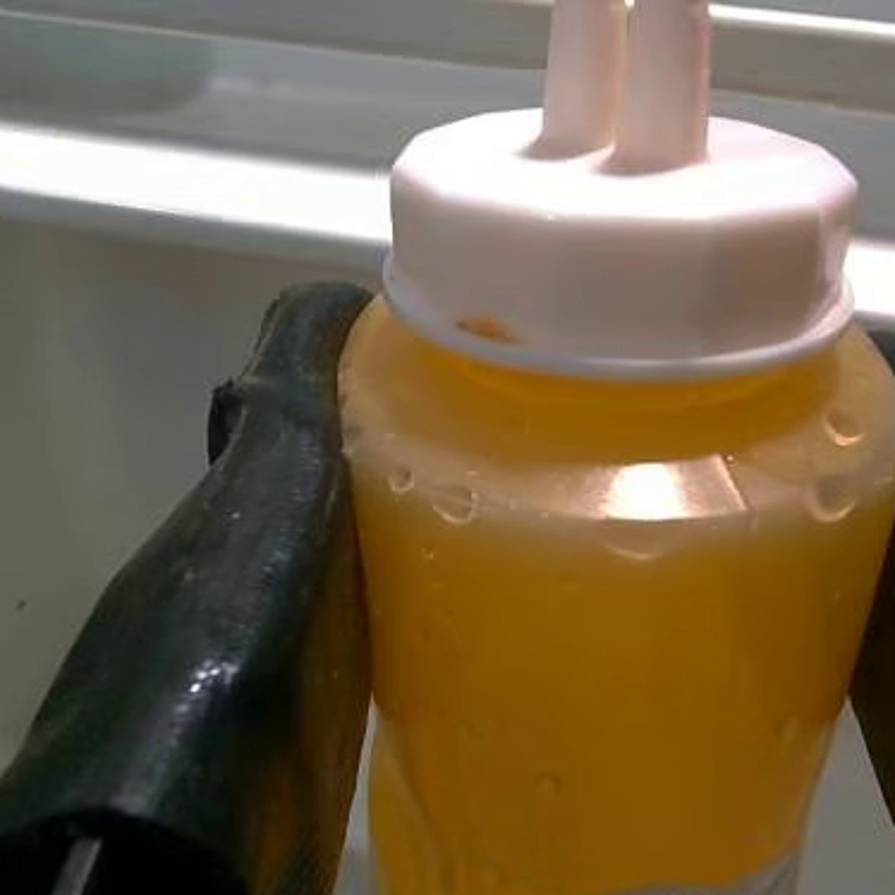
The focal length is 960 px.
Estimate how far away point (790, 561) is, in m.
0.06
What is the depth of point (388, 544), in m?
0.07
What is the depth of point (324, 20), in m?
0.17
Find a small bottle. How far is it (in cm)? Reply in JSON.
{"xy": [628, 419], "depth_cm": 6.2}
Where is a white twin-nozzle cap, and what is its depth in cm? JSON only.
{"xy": [616, 230], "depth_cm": 5.7}
